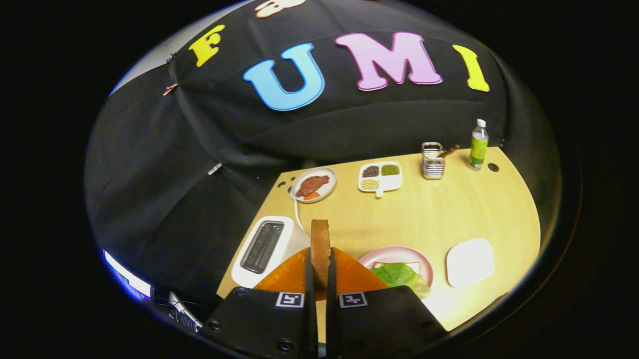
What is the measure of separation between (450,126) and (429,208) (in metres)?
0.443

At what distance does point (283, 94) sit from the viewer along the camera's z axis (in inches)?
22.04

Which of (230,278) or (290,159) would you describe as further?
(290,159)

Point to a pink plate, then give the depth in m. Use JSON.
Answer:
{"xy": [394, 253], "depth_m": 0.340}

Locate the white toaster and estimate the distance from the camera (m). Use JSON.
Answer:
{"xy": [263, 249], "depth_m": 0.305}

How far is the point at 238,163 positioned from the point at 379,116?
0.823m

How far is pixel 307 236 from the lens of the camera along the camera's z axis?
384 millimetres

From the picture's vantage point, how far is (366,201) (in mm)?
525

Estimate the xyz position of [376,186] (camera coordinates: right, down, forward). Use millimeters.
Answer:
(179, 3, 536)

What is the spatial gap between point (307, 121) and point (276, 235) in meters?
0.542

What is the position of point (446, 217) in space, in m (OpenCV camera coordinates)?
(0.339, 0.101, 0.354)

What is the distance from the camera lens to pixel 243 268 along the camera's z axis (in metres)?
0.273

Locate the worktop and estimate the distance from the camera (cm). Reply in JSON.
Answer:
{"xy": [449, 209], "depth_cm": 36.4}

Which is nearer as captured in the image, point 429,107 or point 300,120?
point 429,107

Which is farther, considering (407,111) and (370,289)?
(407,111)

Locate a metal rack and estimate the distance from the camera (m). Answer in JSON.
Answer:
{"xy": [432, 160], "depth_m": 0.431}

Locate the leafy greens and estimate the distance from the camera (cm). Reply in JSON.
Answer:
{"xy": [399, 275], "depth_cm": 27.8}

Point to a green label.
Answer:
(478, 144)

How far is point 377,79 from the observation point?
0.441 m

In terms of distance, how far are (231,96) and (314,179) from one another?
61.9 cm

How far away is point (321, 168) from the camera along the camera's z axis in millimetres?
736

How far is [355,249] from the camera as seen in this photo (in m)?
0.407

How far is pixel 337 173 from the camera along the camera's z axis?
2.322 feet
